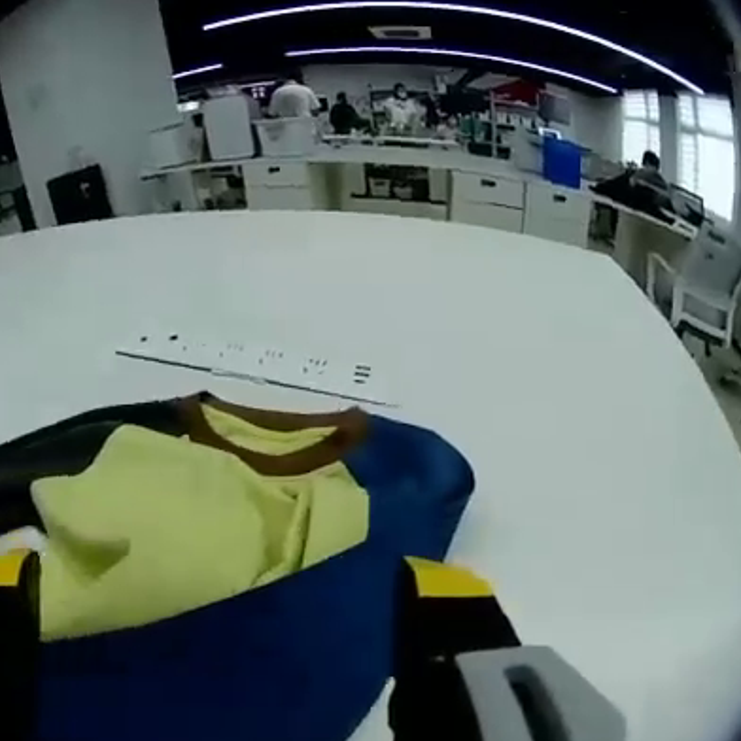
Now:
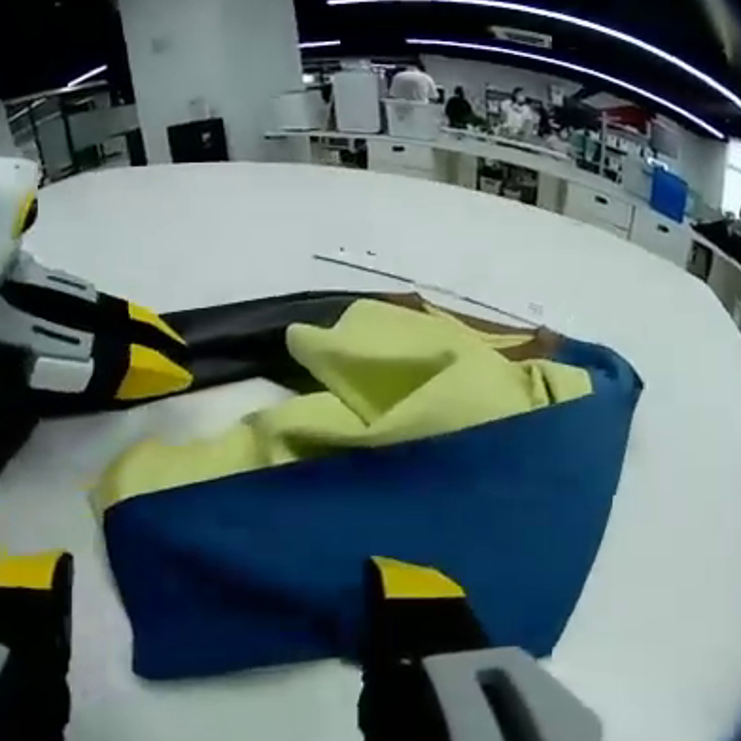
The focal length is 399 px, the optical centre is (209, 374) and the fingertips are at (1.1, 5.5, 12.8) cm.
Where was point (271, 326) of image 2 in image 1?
[26, 474]
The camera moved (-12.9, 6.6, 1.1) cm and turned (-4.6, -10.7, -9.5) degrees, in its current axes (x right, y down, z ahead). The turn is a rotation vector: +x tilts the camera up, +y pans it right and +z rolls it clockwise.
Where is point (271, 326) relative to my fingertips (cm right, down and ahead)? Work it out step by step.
Match in image 1: (26, 474)
Lens distortion: too large to triangulate
Estimated depth ≈ 28.7 cm
Right of the camera = (x - centre x) × depth / focal length = (271 - 209) × 28.7 / 399 = 4.5 cm
Down from the camera = (y - centre y) × depth / focal length = (326 - 374) × 28.7 / 399 = -3.5 cm
From the fingertips = (right, down, depth) - fingertips = (4.5, -3.5, 28.7) - (1.1, 5.5, 12.8) = (3.4, -9.0, 15.9) cm
Between the fingers? no
